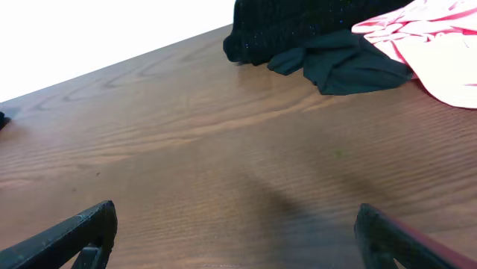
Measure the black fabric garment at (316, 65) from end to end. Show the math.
Actual size: about 15.5 cm
Endpoints: (273, 70), (388, 57)
Apparent size = sqrt((388 - 273)^2 + (70 - 57)^2) = 116 px
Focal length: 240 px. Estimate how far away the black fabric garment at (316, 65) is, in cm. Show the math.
Depth = focal length * actual size / apparent size = 240 * 15.5 / 116 = 32.1 cm
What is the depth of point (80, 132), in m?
0.435
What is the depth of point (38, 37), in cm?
56.9
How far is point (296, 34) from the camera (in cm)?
36.5
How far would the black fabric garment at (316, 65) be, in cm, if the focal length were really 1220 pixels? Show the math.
Depth = focal length * actual size / apparent size = 1220 * 15.5 / 116 = 163.0 cm
